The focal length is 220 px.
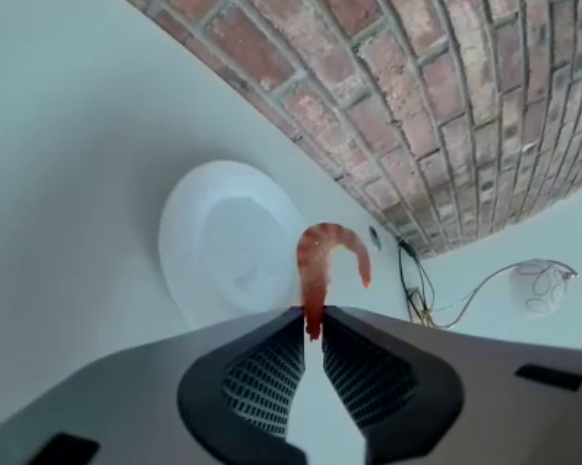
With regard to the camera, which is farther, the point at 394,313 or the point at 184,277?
the point at 394,313

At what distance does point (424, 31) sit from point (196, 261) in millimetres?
324

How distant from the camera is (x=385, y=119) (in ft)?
0.911

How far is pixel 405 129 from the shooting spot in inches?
11.51

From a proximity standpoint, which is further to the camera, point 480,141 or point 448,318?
point 448,318

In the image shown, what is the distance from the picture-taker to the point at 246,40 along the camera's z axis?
186 mm

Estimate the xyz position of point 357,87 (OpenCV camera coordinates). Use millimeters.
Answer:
(83, -184, 235)

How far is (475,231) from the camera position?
0.650 metres

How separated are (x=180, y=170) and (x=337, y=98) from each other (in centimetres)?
21.5

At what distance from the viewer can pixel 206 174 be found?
0.159 metres

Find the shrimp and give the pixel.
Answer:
[325, 261]

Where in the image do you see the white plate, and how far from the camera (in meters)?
(212,258), 0.152 meters

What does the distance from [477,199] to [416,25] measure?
505mm

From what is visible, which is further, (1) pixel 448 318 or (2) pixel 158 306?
(1) pixel 448 318

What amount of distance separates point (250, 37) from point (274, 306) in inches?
10.61

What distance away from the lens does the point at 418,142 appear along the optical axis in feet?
1.029

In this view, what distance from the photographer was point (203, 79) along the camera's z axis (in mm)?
200

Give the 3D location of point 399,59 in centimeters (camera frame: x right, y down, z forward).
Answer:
(12.9, -20.7, 19.7)

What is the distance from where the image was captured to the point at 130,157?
0.128m
